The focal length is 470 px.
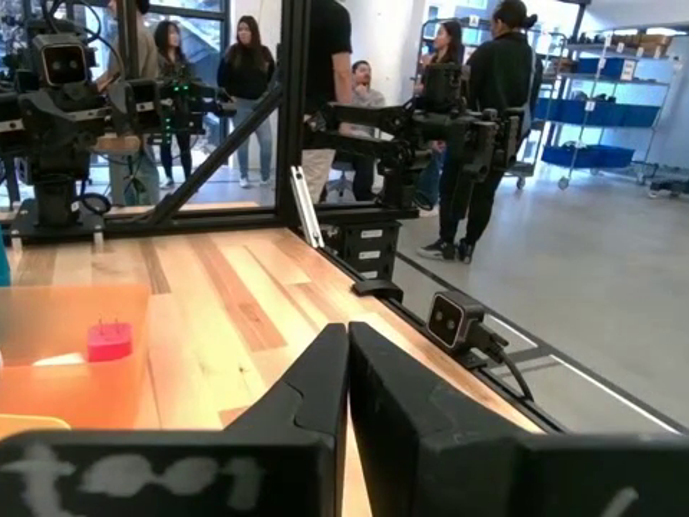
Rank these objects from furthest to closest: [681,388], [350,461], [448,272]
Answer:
[448,272] → [681,388] → [350,461]

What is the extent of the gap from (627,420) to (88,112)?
6.485ft

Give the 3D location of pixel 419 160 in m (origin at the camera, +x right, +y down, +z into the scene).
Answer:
(0.137, -0.182, 0.880)

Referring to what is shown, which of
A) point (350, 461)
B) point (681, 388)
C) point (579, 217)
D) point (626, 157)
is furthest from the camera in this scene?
point (626, 157)

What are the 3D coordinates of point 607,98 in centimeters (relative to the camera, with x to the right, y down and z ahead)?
(261.2, -159.5, 483.4)

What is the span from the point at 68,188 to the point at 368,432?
701mm

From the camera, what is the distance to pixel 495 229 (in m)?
3.984

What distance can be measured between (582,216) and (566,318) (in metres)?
2.389

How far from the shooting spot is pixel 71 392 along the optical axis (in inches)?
11.25

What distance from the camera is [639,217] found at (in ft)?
15.424

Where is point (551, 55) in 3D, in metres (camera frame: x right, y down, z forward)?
(2.043, -2.014, 4.773)

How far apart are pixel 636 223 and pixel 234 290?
15.826 ft

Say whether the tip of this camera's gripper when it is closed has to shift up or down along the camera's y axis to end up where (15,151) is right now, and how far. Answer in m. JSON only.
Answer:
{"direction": "up", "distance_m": 0.136}

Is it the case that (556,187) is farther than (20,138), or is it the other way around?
(556,187)

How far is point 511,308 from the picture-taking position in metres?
2.575

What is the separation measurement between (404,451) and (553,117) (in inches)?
219.93

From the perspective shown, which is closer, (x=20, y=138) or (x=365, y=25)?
(x=20, y=138)

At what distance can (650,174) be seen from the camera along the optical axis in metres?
5.043

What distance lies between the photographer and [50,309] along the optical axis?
38.2cm

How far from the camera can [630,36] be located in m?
4.667

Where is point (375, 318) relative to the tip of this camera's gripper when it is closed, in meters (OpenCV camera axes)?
(0.031, 0.046, 0.413)

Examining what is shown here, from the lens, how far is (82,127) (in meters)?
0.510

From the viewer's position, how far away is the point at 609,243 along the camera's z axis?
3.832 m

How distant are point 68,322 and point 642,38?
5678 mm

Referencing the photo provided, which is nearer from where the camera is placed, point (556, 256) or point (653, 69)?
point (556, 256)

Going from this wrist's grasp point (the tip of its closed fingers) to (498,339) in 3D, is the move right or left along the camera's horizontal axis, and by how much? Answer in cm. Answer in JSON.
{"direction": "right", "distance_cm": 14.1}

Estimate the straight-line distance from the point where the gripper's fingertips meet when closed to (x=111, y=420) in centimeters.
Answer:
27.1
